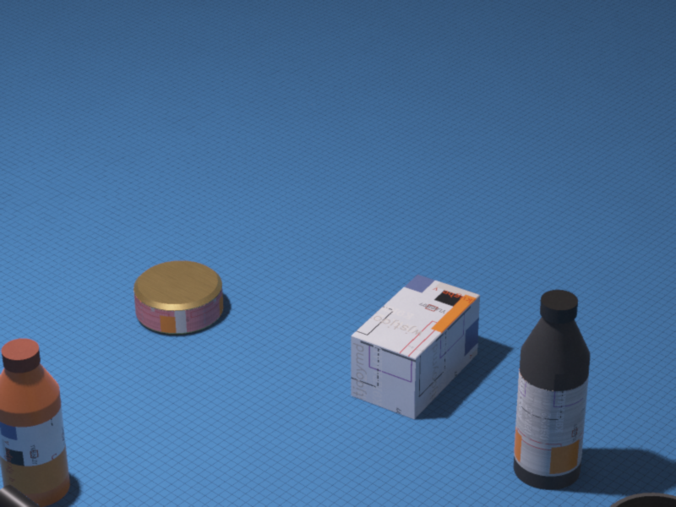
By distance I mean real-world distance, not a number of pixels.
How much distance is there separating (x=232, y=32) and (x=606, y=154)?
0.540 metres

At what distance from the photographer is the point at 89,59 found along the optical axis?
219.0 centimetres

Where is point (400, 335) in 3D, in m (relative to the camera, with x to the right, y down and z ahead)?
(0.055, 0.073, 1.566)

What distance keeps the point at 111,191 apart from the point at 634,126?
602mm

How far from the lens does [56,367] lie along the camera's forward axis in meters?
1.643

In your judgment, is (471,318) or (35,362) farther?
(471,318)

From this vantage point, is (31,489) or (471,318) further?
(471,318)

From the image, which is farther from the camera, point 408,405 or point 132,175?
point 132,175

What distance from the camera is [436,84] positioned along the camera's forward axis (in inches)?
83.83

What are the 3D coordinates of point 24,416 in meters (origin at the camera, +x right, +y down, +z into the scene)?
(-0.252, 0.131, 1.423)

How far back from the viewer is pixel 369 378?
1.579m

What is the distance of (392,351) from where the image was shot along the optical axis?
1548mm

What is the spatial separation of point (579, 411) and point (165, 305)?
1.397 feet

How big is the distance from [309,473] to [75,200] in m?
0.526

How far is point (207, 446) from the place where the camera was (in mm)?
1542

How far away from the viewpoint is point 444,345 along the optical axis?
1582 mm

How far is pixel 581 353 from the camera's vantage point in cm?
143.3
